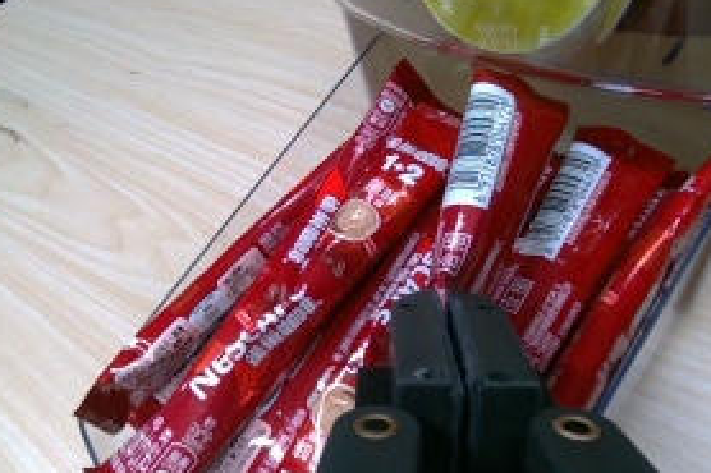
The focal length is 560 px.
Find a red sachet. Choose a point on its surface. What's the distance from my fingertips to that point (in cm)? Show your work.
Where the fingertips would meet: at (429, 326), depth ≈ 11.2 cm
Red sachet: at (586, 364), depth ≈ 12.2 cm
Ahead = object depth - fingertip depth = 12.2 - 11.2 = 1.0 cm
Right of the fingertips ≈ 3.6 cm
Down from the fingertips ≈ 0.9 cm
Total distance = √(ahead² + right² + down²) = √(1.0² + 3.6² + 0.9²) = 3.8 cm
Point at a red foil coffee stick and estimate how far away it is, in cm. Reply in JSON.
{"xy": [515, 121], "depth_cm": 11.3}
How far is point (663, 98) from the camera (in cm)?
12.2
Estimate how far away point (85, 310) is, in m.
0.264
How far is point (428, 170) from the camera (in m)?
0.165
